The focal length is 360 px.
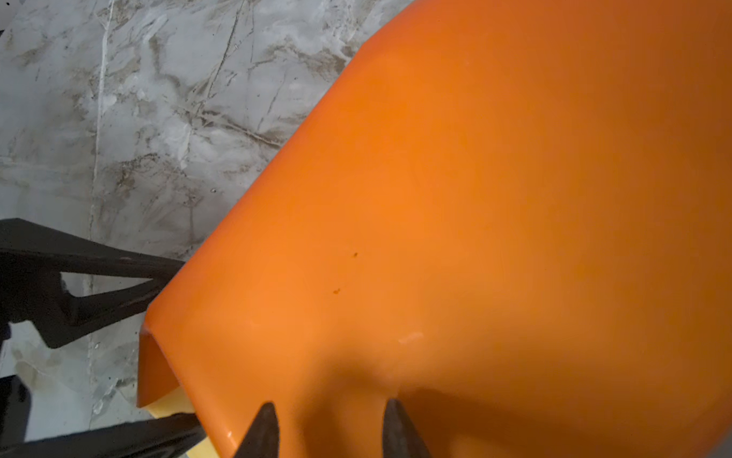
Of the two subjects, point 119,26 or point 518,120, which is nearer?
point 518,120

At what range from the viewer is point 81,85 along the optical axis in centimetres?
30.6

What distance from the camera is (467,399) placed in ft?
0.293

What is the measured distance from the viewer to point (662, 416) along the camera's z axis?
8.0 cm

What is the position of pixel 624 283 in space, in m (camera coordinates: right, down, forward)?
(0.056, 0.011, 0.085)

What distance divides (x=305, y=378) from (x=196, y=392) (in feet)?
0.119

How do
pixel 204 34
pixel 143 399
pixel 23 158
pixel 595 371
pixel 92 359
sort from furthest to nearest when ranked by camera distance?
1. pixel 23 158
2. pixel 204 34
3. pixel 92 359
4. pixel 143 399
5. pixel 595 371

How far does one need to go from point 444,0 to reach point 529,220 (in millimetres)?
73

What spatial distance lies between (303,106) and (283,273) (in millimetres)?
144

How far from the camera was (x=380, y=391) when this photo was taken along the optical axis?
0.096 m

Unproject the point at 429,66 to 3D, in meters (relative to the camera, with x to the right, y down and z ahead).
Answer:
(0.019, -0.047, 0.113)

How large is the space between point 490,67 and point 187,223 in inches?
8.06

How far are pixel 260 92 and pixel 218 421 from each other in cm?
19.9

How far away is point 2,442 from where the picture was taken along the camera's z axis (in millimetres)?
119

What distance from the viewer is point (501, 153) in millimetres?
100

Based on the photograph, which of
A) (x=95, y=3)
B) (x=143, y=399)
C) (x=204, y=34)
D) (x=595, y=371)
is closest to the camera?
(x=595, y=371)

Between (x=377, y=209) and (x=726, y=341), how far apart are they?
7.8cm

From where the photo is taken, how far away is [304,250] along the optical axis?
0.372 ft

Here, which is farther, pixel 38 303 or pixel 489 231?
pixel 38 303

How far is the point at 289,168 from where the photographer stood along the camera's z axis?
12.3 cm

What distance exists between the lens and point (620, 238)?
8.7cm

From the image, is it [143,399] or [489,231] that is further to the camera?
[143,399]

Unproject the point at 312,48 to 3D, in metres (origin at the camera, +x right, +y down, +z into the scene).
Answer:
(-0.037, -0.114, 0.236)
